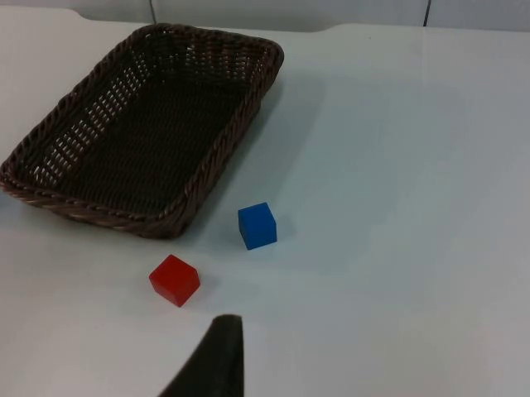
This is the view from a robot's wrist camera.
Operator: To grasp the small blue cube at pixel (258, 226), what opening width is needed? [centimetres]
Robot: Best guess: 3.7 cm.
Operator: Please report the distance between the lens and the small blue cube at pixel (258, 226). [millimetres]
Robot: Roughly 462 mm from the viewpoint.
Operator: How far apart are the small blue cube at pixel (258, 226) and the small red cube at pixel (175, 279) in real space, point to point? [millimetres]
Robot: Estimated: 89 mm.
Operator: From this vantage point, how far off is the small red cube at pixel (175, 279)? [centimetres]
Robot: Roughly 43.1 cm.
